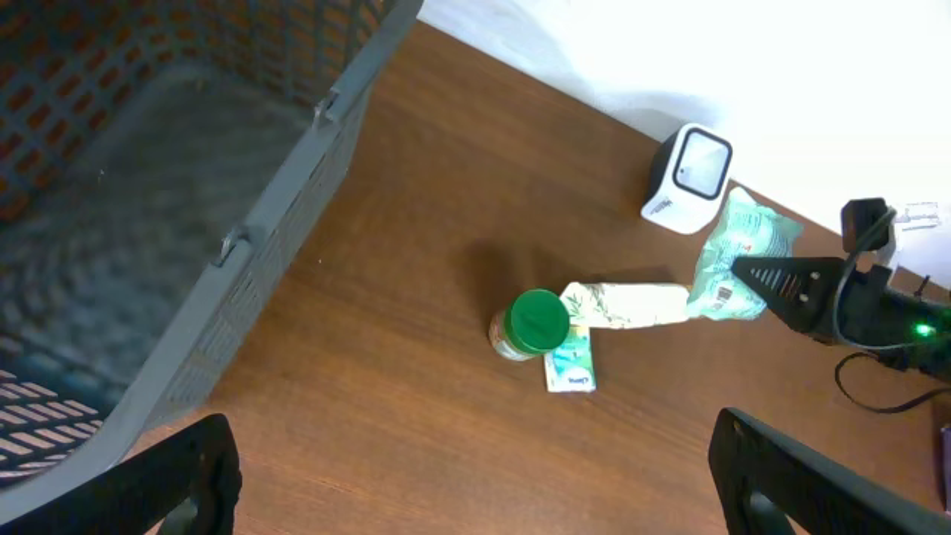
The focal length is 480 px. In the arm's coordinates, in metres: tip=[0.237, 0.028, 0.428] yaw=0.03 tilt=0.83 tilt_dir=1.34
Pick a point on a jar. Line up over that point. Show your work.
Jar: at (529, 326)
Spot straight below the gripper: (361, 437)
Error right in the picture ≈ 0.157 m
Error up in the picture ≈ 0.109 m
Picture right, in the arm's axes = (cos(yaw), sin(yaw)) = (cos(0.03), sin(0.03)) = (1.000, 0.030)
Picture up, in the arm's axes = (-sin(yaw), cos(yaw)) = (-0.030, 1.000)
Move = error right × picture right + error up × picture up = 0.157 × (1.000, 0.030) + 0.109 × (-0.030, 1.000) = (0.154, 0.114) m
Goal = tip + move = (0.237, 0.028) + (0.154, 0.114) = (0.391, 0.142) m
Distance to move = √(0.154² + 0.114²) = 0.192 m
Lined up before moving (within 0.02 m)? 0.192 ≥ 0.02, so no
